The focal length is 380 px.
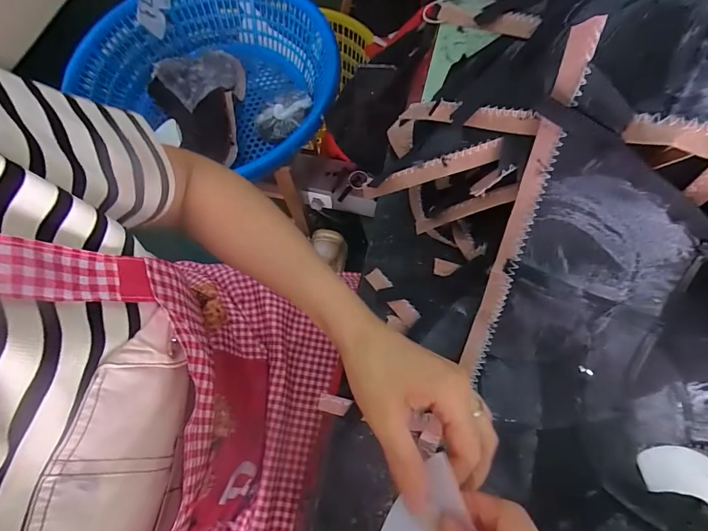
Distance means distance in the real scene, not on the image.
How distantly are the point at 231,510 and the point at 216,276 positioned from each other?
10.12 inches

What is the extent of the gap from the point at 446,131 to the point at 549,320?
0.18 meters

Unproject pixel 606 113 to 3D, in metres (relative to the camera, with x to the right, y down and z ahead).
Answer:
(0.153, -0.092, 0.230)

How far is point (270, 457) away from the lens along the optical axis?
40.3 cm

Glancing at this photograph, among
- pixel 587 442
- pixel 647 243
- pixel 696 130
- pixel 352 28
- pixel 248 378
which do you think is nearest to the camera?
pixel 696 130

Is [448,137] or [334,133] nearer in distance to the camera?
[448,137]

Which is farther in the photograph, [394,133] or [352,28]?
[352,28]

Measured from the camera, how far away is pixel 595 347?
0.30m

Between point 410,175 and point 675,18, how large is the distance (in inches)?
7.35

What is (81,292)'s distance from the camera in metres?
0.20

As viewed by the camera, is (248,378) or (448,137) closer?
(448,137)

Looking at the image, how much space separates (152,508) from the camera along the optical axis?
0.762ft

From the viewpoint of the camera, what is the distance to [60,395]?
18.4 centimetres

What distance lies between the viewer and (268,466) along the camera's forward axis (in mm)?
400

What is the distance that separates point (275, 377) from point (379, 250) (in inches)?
7.43

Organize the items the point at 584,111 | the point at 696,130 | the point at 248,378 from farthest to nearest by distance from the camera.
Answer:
1. the point at 248,378
2. the point at 584,111
3. the point at 696,130

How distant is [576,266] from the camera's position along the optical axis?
0.28 m

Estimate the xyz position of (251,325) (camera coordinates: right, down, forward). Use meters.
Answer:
(-0.123, 0.073, 0.458)

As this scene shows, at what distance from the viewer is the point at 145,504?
226 mm

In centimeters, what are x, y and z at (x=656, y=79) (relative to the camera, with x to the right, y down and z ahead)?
(17.0, -10.5, 21.3)

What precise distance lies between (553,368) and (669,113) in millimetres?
196

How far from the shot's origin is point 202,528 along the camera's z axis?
367 mm

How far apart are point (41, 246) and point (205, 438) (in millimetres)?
149
